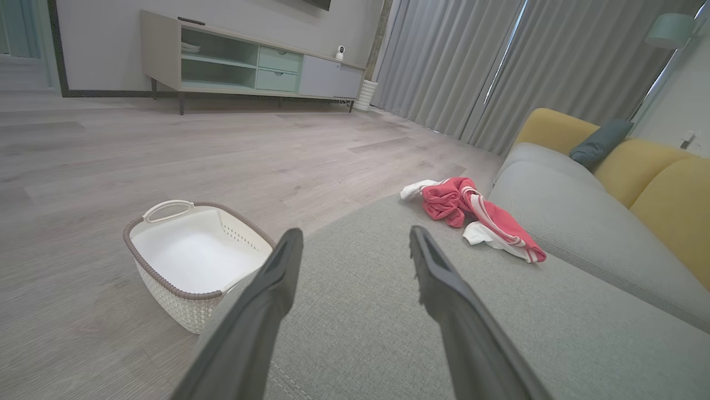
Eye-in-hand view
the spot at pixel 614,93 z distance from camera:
2.77 metres
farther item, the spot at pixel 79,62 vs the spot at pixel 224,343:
The spot at pixel 79,62
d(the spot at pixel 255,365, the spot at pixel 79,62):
2.16 metres
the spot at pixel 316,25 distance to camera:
2.56 metres
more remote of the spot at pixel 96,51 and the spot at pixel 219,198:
The spot at pixel 96,51
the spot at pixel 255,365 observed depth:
0.06 metres
